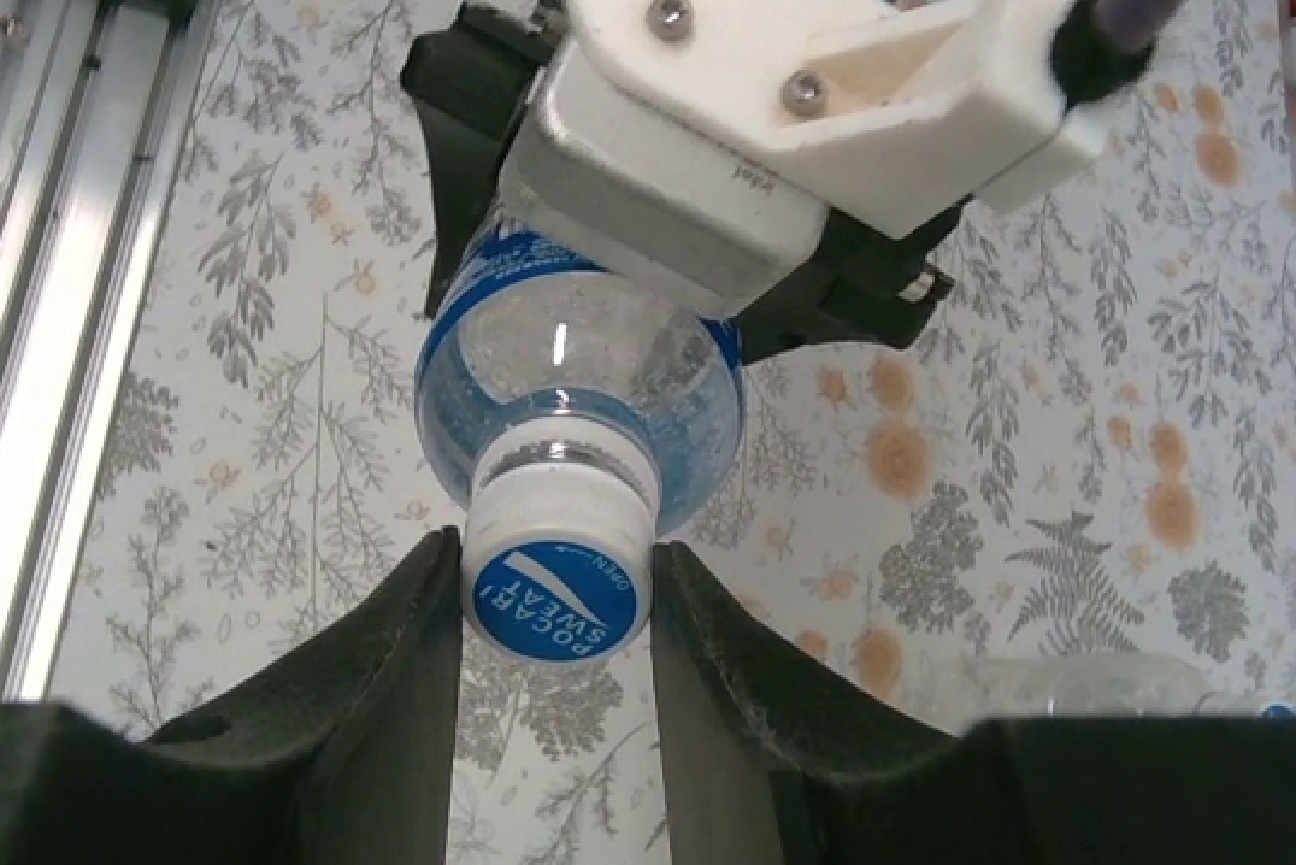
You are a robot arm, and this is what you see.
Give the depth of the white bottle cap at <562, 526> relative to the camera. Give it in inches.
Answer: Approximately 5.2in.
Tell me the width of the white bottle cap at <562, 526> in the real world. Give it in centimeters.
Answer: Approximately 2.7cm.
